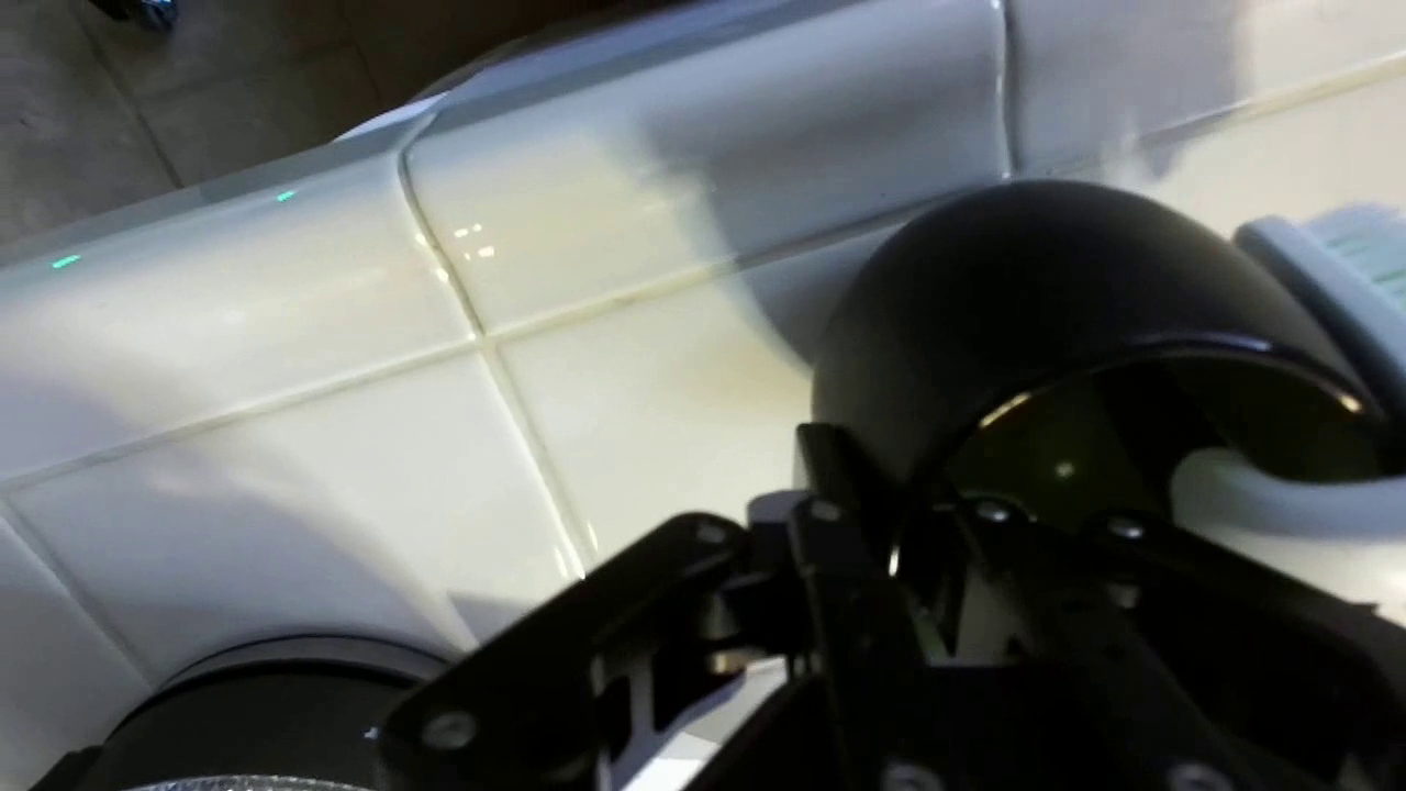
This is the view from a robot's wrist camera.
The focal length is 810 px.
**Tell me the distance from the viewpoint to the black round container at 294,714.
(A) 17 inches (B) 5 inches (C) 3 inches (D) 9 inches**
(D)

